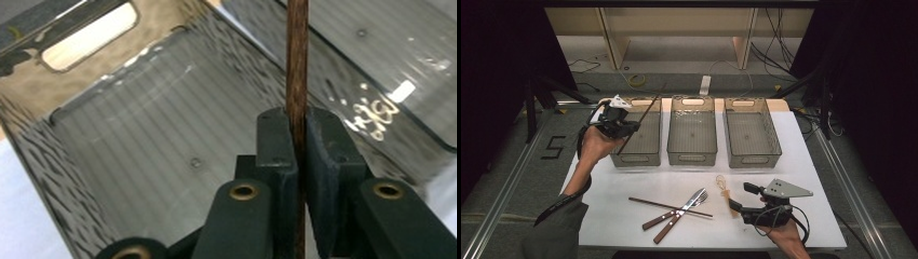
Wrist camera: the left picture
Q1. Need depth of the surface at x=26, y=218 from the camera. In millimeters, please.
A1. 289 millimetres

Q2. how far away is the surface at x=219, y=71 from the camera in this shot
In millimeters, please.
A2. 308 millimetres

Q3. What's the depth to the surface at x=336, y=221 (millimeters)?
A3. 74 millimetres

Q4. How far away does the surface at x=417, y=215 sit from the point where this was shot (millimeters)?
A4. 59 millimetres

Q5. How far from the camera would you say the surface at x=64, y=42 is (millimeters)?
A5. 291 millimetres

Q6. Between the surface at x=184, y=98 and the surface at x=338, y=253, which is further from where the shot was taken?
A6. the surface at x=184, y=98

